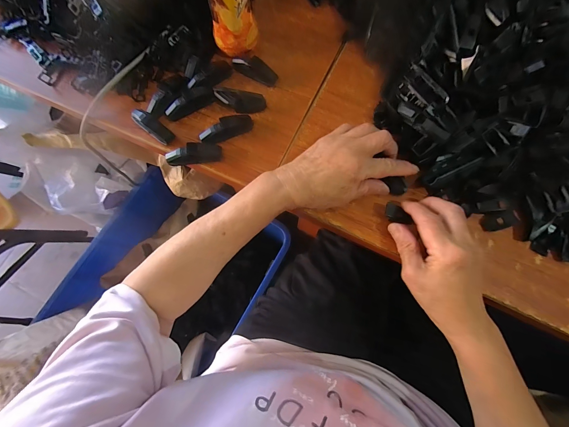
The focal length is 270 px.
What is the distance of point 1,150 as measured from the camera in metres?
0.80

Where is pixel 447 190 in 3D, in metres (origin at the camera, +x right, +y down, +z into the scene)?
(0.204, -0.030, 0.344)

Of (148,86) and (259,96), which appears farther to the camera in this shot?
(148,86)

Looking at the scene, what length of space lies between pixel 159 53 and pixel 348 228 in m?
0.38

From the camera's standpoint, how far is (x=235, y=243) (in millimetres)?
311

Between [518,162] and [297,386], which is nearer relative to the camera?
[297,386]

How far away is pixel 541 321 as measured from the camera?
314 millimetres

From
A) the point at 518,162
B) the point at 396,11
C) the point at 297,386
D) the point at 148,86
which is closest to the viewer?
the point at 297,386

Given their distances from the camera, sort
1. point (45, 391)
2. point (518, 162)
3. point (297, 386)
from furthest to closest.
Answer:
point (518, 162) > point (297, 386) > point (45, 391)

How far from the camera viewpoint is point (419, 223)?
29.7cm

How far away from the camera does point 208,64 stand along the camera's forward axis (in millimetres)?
414

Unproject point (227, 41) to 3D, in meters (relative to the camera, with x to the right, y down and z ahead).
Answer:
(-0.083, -0.248, 0.390)

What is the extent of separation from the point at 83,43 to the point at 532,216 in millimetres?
658

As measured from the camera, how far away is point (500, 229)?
33.9cm

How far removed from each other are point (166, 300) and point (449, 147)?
0.38m

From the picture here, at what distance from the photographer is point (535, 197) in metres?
0.33

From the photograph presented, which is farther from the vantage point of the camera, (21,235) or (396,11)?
(21,235)

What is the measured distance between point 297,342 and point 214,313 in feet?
1.66

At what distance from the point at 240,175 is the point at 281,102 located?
5.00 inches

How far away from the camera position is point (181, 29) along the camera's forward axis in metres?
0.41

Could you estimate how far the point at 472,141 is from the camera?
337 millimetres

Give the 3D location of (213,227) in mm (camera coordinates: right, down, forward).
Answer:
(-79, 15, 303)

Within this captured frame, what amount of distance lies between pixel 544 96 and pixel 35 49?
71.4cm
